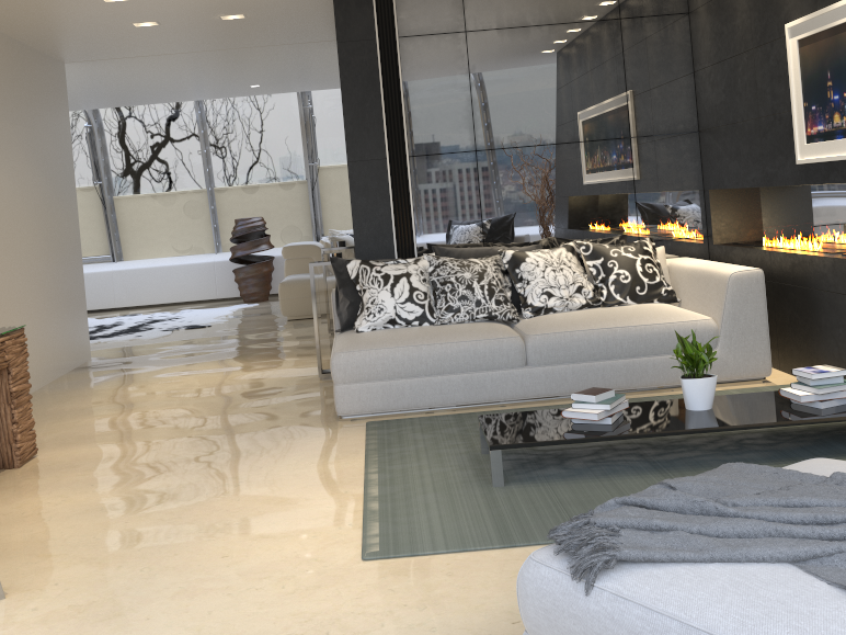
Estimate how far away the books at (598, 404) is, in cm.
446.1
